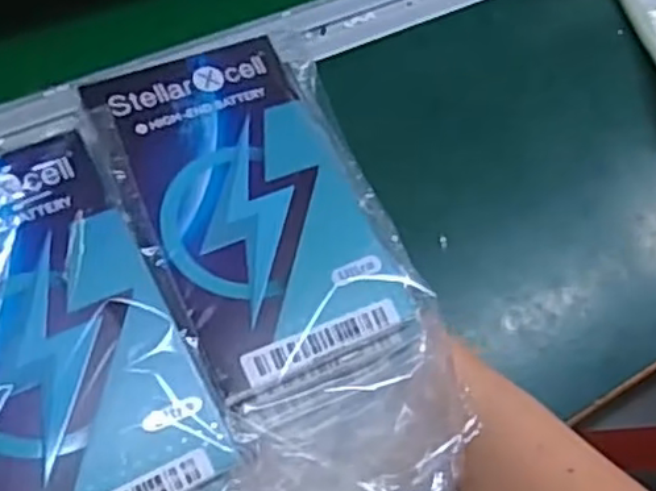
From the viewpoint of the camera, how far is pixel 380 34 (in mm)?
600

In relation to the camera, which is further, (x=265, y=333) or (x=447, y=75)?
(x=447, y=75)

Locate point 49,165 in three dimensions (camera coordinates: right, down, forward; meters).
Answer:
(-0.095, -0.028, 0.305)

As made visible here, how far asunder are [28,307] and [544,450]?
0.205m

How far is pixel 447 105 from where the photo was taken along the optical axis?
0.585 m

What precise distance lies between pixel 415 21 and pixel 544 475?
15.01 inches

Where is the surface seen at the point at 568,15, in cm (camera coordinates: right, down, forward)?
(19.0, -18.2, 63.5)

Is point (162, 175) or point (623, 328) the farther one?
point (623, 328)

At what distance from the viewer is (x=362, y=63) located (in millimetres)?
592

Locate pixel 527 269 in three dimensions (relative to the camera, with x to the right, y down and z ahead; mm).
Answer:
(135, 16, 542)

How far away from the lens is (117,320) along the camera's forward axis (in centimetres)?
29.1

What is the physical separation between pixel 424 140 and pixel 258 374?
0.321 meters

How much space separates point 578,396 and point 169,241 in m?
0.323

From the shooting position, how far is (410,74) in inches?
23.35

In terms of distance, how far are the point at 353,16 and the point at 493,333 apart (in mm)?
252

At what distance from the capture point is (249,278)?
304 mm

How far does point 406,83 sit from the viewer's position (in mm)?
590

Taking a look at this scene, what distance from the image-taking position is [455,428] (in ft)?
1.102

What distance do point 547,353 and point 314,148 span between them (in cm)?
26.8

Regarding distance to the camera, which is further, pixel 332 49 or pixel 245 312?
pixel 332 49

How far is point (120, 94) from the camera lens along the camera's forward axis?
0.327m

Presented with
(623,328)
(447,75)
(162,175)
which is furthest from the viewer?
(447,75)

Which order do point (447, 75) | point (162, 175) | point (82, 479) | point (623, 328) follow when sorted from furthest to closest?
1. point (447, 75)
2. point (623, 328)
3. point (162, 175)
4. point (82, 479)
